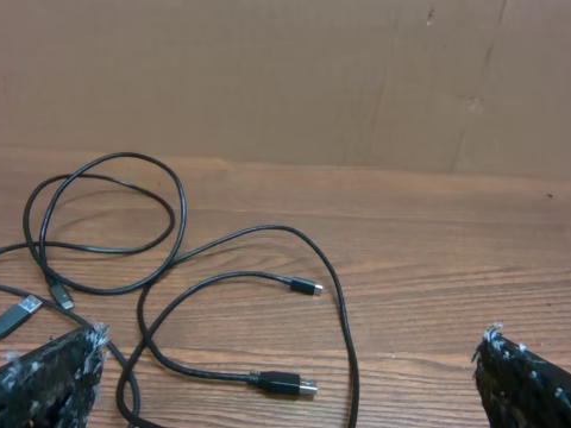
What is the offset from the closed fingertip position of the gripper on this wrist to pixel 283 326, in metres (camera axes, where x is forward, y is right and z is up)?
(0.228, -0.003, -0.060)

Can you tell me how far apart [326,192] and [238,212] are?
0.135 m

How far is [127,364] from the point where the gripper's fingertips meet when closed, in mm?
228

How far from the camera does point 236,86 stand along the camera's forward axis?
56.3 centimetres

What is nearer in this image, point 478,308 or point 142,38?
point 478,308

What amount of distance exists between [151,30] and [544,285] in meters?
0.570

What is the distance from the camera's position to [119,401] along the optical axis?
0.256 metres

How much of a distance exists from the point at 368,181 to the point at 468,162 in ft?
0.601

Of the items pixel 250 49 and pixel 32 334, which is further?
pixel 250 49

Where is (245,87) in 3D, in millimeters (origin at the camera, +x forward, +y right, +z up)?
(564, -58, 184)

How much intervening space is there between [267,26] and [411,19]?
0.196m

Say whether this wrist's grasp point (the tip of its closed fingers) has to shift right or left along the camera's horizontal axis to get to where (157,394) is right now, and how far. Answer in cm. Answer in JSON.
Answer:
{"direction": "left", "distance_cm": 8.8}

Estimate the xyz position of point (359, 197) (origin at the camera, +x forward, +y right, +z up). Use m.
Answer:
(0.533, 0.103, 0.022)

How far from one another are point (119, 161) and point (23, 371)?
0.561 m

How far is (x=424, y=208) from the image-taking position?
51.8 cm

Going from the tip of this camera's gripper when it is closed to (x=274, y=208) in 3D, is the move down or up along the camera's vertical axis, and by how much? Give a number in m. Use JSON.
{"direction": "up", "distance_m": 0.041}

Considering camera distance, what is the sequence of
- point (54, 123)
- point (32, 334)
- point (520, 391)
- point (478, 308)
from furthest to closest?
point (54, 123) > point (478, 308) > point (32, 334) > point (520, 391)

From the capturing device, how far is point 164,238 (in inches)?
16.50

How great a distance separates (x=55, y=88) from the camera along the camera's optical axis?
0.565 m

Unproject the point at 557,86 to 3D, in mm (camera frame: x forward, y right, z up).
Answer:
(565, 408, 192)

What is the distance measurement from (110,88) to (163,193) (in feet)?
0.628

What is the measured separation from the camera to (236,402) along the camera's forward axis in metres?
0.262

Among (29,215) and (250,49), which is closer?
(29,215)

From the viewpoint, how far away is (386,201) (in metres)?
0.528

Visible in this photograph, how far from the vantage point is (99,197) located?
486mm

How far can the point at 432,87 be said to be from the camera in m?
0.565

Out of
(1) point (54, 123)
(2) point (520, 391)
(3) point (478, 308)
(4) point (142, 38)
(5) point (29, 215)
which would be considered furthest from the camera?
(1) point (54, 123)
